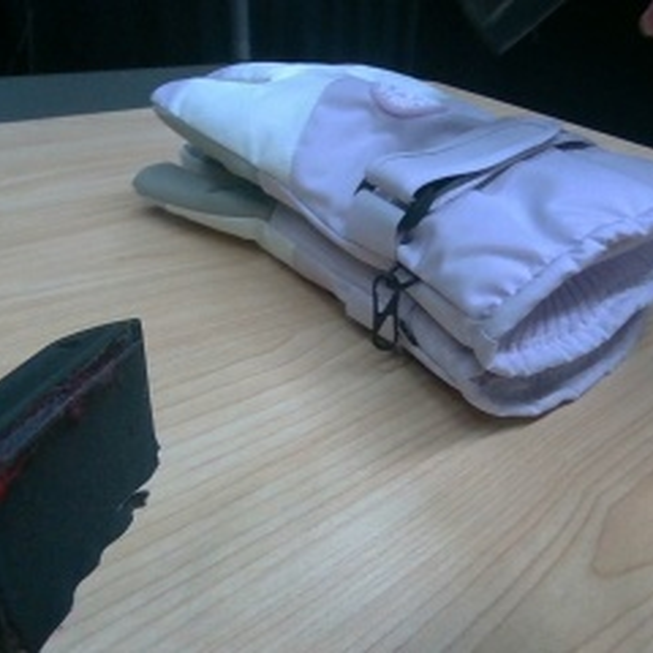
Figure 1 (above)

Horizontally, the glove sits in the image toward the right.
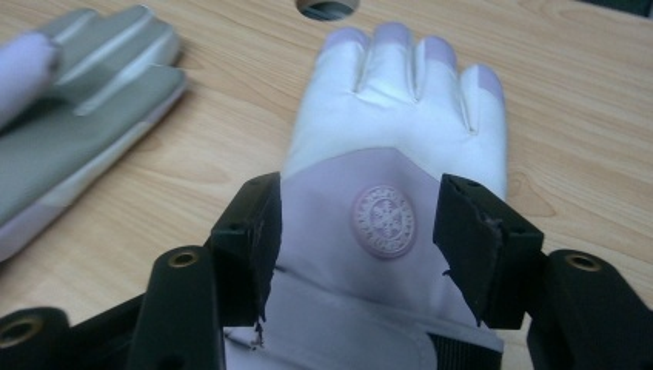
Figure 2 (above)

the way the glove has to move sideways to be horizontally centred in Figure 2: right.
